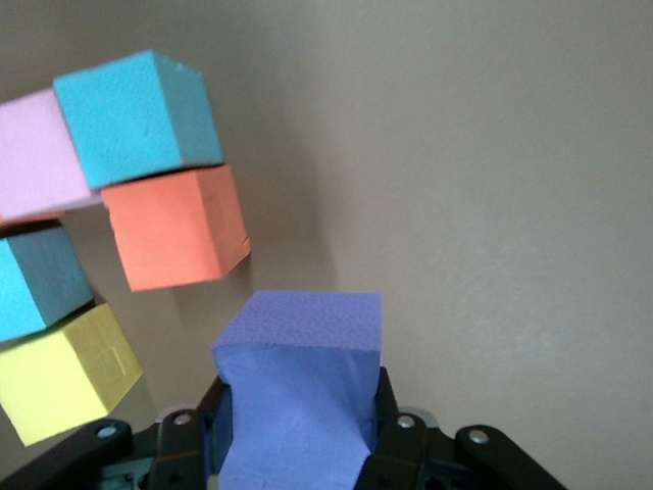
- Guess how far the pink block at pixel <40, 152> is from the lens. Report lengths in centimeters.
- 22 cm.
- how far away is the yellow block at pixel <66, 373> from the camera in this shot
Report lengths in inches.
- Roughly 10 in from the viewpoint.
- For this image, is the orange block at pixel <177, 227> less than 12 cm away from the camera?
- No.
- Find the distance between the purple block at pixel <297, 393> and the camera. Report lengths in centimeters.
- Around 13 cm.
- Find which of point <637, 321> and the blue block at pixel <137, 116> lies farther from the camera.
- Point <637, 321> is the more distant one.
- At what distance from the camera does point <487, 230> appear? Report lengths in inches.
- The depth is 10 in.
